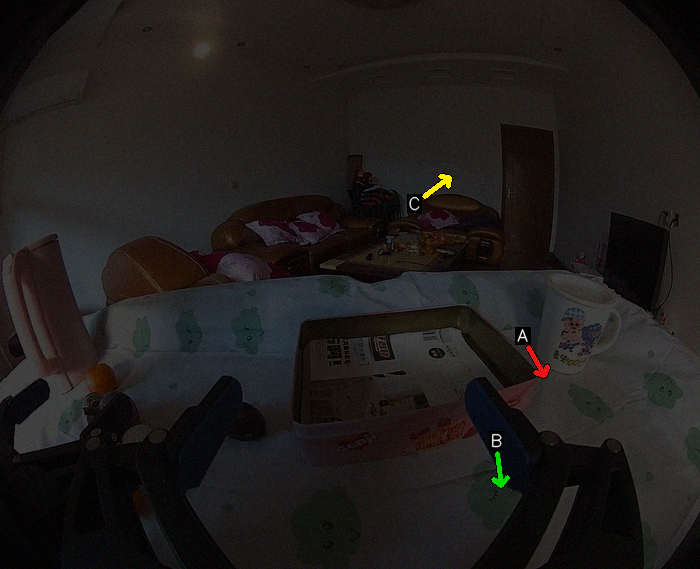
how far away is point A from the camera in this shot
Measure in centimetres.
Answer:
24 cm
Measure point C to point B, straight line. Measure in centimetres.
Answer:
448 cm
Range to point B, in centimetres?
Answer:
14 cm
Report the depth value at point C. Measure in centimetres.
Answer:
380 cm
